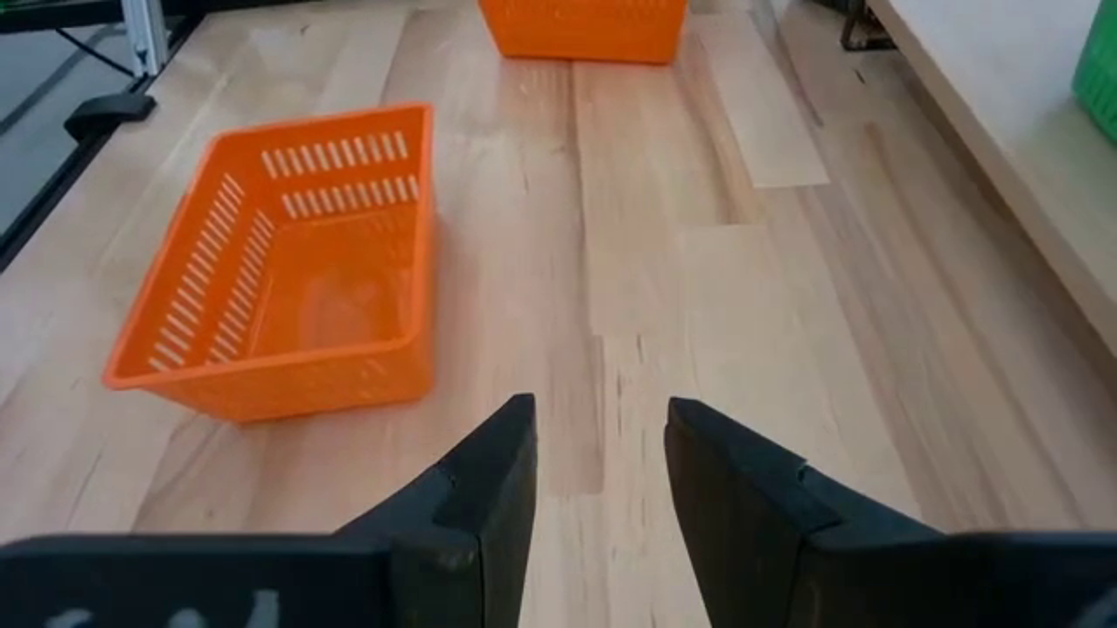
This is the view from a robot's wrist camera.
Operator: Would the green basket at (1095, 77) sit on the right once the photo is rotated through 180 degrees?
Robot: no
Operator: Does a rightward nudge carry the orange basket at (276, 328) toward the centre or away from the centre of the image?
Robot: toward the centre
